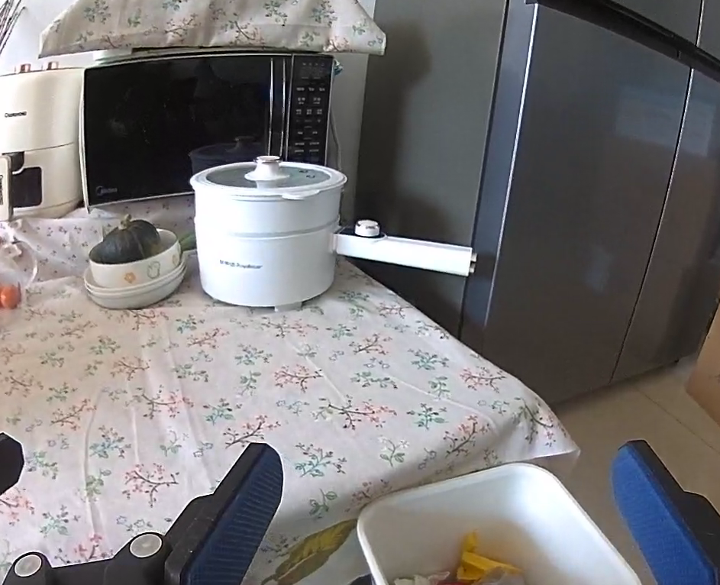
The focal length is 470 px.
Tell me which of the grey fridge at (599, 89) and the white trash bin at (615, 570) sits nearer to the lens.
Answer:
the white trash bin
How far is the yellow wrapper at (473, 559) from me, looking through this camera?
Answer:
approx. 19.0 inches
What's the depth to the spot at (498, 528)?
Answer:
approx. 19.4 inches
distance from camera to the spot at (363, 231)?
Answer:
approx. 26.5 inches
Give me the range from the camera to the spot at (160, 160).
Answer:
approx. 29.5 inches
